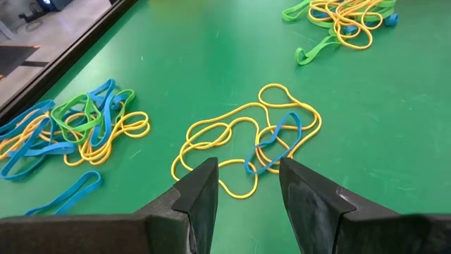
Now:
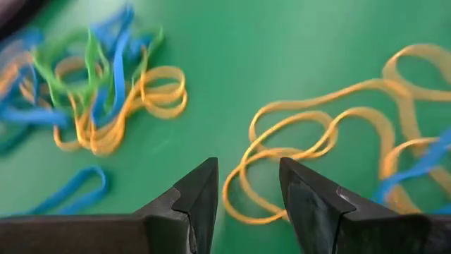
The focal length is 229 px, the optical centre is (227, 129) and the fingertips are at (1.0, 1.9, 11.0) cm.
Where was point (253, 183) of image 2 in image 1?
[189, 164]
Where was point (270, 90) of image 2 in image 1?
[197, 115]
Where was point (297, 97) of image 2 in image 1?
[211, 117]
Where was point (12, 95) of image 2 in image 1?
[33, 141]
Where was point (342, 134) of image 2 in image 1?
[234, 131]
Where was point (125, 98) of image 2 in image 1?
[111, 130]
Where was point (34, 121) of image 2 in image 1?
[50, 152]
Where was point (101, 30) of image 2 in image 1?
[94, 96]
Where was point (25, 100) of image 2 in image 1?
[43, 142]
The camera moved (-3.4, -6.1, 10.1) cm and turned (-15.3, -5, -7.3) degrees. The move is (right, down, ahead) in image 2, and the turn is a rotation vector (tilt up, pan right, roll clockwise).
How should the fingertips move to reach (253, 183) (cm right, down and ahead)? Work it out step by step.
Match in image 1: (189, 164)
Lens distortion: small
Without the rotation = (189, 164) rotated by (15.3, 5, 7.3) degrees = (209, 99)
Parallax in y = 99 - 183 = -84 px
Pixels from centre = 99 - 129 = -30 px
Depth = (focal length · move down - pixels from centre · move ahead) / parallax = (229 · (-6.1) - (-30) · 10.1) / (-84) = (-1396.9 - (-303)) / (-84) = -1093.9 / (-84) = 13.0 cm
Right of the camera = (x - centre x) · depth / focal length = (253 - 227) · 13.0 / 229 = 1.5 cm
Down from the camera = (y - centre y) · depth / focal length = (183 - 129) · 13.0 / 229 = 3.1 cm
From the fingertips = (right, down, depth) - fingertips = (1.5, 3.1, 13.0) - (1.0, 1.9, 11.0) = (0.5, 1.2, 2.0) cm
If I closed now, would that point be between the fingertips? no
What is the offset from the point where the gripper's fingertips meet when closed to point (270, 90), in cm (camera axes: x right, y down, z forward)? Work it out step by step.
Match in image 1: (197, 115)
Lens distortion: small
Without the rotation = (197, 115) rotated by (15.3, 5, 7.3) degrees = (222, 49)
Parallax in x = 222 - 270 = -48 px
Pixels from centre = 222 - 227 = -5 px
Depth = (focal length · move right - pixels from centre · move ahead) / parallax = (229 · (-3.4) - (-5) · 10.1) / (-48) = (-778.6 - (-50.5)) / (-48) = -728.1 / (-48) = 15.2 cm
Right of the camera = (x - centre x) · depth / focal length = (270 - 227) · 15.2 / 229 = 2.9 cm
Down from the camera = (y - centre y) · depth / focal length = (90 - 129) · 15.2 / 229 = -2.6 cm
From the fingertips = (right, down, depth) - fingertips = (2.9, -2.6, 15.2) - (1.0, 1.9, 11.0) = (1.9, -4.5, 4.2) cm
If I closed now, would that point be between the fingertips? no
